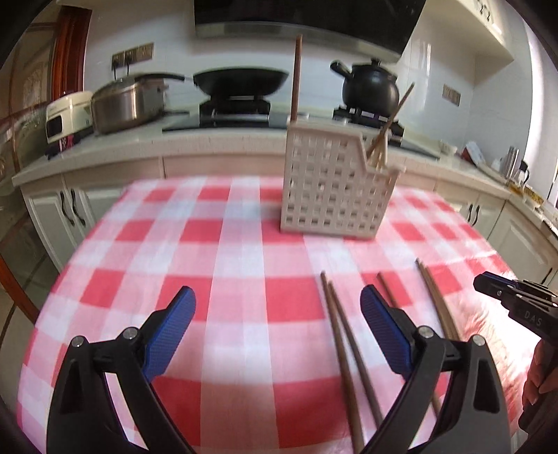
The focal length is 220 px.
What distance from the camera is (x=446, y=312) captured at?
188mm

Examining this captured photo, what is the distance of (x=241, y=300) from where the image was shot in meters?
0.203

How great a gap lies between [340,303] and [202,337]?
0.140 meters

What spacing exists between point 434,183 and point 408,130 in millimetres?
677

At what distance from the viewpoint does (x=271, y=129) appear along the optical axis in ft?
1.495

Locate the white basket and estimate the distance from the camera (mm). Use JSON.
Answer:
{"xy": [334, 185], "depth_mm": 253}

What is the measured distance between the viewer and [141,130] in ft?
1.614

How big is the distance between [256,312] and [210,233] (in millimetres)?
140

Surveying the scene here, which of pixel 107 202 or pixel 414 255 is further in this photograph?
pixel 107 202

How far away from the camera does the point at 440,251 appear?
28.9cm

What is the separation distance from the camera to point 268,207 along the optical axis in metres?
0.354

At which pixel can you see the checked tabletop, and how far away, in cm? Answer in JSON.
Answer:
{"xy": [243, 251], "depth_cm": 26.1}

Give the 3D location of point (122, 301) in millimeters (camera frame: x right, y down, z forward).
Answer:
(-166, 76, 177)

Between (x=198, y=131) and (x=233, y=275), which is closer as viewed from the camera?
(x=233, y=275)

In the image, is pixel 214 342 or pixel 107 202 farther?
pixel 107 202

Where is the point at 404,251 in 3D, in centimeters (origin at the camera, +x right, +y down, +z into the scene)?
(19.0, 3.2, 28.4)

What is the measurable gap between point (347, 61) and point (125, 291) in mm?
1140

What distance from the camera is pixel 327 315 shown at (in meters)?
0.195

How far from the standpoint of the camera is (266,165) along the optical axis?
0.442m
